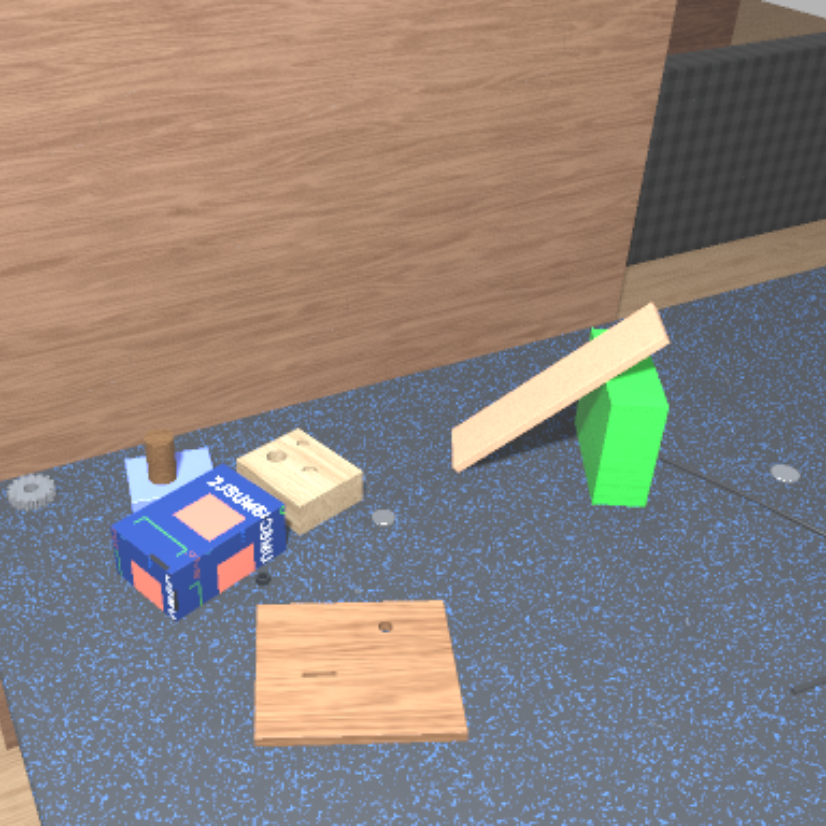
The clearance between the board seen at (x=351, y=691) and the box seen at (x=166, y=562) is 33 millimetres.
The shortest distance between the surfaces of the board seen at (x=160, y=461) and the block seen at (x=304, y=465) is 17 millimetres.
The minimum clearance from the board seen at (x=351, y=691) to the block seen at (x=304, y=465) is 82 millimetres.
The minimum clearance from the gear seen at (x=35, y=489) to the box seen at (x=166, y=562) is 105 millimetres.
